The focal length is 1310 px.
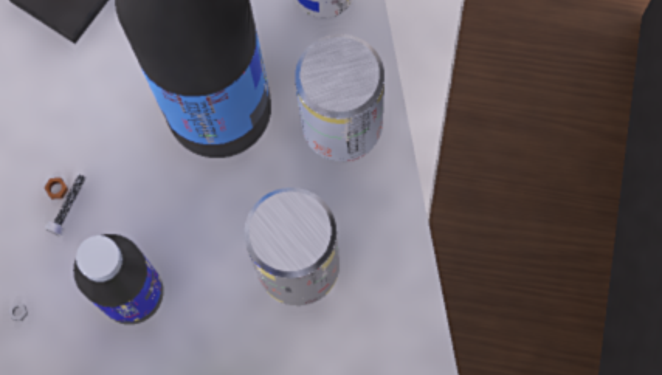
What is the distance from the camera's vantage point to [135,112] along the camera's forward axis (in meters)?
1.081

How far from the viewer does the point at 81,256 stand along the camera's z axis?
91.0cm

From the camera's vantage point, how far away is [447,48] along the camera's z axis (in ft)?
3.575

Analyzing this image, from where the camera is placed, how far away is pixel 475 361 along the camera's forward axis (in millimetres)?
1933

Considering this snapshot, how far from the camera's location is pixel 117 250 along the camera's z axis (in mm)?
911

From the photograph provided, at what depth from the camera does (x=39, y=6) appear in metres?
1.092

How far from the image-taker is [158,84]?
36.02 inches
